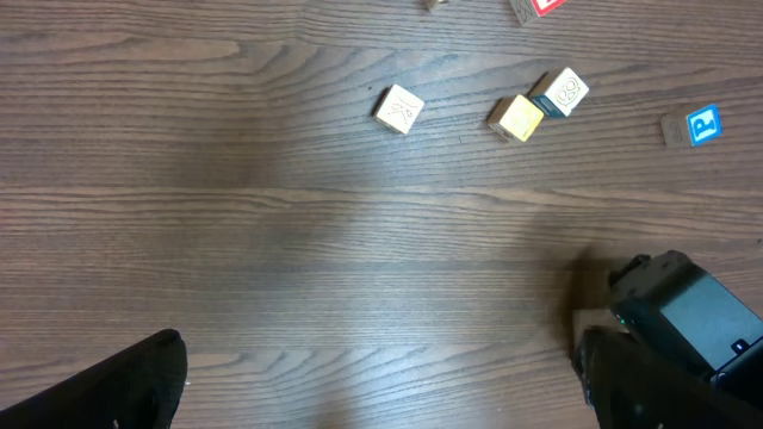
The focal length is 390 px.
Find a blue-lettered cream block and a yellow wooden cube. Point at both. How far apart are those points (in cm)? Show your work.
Blue-lettered cream block: at (693, 125), depth ≈ 34.7 cm
Yellow wooden cube: at (515, 119), depth ≈ 32.7 cm
Gap across the image ≈ 16.9 cm
Depth gap = 34.7 − 32.7 = 2.0 cm
Distance = √(gap across the image² + depth gap²) = √(16.9² + 2.0²) = 17.0 cm
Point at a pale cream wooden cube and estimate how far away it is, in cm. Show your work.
Pixel: (401, 106)
Opposite edges: (388, 127), (409, 92)
Size in pixels = √((409 − 388)² + (127 − 92)²) = 41 px
Physical size ≈ 3.2 cm
Depth = focal length × physical size / size in pixels = 390 × 3.2 / 41 = 30.4 cm
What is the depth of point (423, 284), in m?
0.381
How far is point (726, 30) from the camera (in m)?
0.365
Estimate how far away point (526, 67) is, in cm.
35.0
